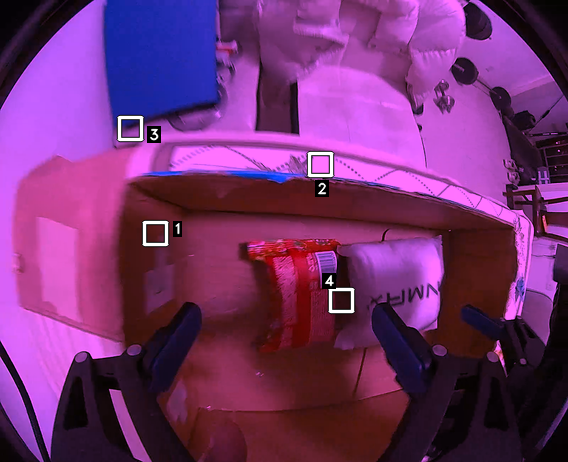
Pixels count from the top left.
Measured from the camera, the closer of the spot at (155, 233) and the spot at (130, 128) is the spot at (155, 233).
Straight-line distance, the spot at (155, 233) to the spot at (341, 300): 16.1 cm.
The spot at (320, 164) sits 19.8 cm from the camera.
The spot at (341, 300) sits 18.8 cm from the camera.
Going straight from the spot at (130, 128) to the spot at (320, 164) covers 52.8 cm.
